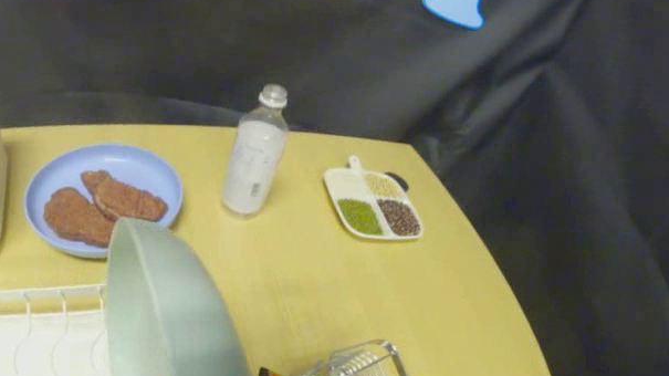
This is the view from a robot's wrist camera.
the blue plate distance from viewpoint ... 373 mm.
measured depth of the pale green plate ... 76 mm.
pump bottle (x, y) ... Not found.
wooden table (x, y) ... [295, 301]
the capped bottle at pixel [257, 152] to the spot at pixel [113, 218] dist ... 197 mm.
